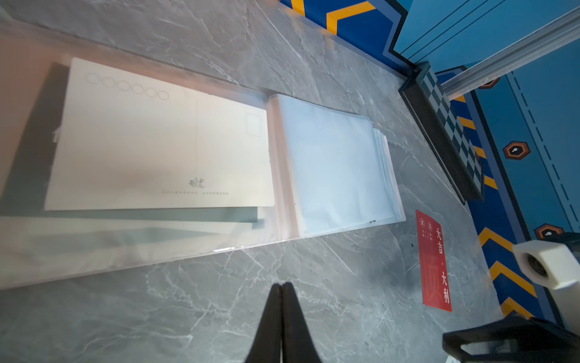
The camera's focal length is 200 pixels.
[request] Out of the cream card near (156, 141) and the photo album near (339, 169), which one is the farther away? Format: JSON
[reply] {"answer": "photo album"}
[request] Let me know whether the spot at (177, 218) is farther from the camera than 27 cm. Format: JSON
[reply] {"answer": false}
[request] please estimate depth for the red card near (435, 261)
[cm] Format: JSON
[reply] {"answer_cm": 35.6}
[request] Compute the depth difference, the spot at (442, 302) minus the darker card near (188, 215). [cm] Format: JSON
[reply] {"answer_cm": 19.3}
